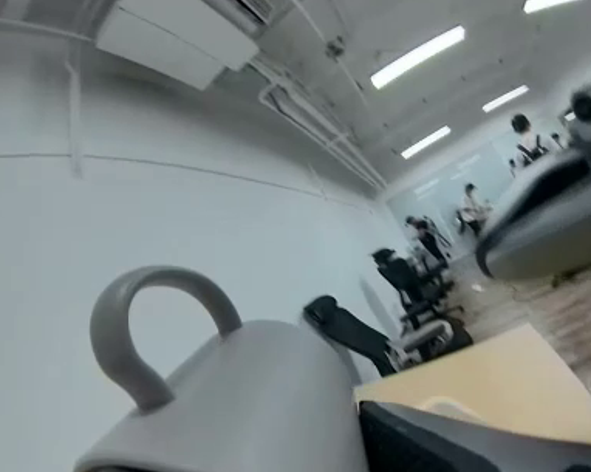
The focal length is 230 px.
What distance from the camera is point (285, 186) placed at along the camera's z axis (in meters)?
2.38

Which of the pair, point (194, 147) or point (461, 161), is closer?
point (194, 147)

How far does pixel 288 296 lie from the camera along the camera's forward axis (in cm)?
146.0

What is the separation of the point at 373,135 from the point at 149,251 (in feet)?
17.37

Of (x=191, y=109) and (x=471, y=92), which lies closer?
(x=191, y=109)

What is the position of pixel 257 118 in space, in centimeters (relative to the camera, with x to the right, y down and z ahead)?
(-49.3, -146.6, 292.1)

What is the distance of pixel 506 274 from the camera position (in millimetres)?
102

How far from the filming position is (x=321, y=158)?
4123mm

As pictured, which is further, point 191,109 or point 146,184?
point 191,109

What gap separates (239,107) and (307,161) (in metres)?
1.20

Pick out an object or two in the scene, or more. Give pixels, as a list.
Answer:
- cup [249,412]

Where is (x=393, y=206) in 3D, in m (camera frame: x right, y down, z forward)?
(2.427, -0.812, 5.614)

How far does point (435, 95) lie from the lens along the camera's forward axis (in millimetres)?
4352

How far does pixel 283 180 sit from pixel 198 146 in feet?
3.14

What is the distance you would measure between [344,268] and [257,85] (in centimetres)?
250.5

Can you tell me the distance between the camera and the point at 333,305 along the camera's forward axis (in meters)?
1.52

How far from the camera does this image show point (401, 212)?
18.091 feet

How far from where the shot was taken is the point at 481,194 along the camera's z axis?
4.56 metres
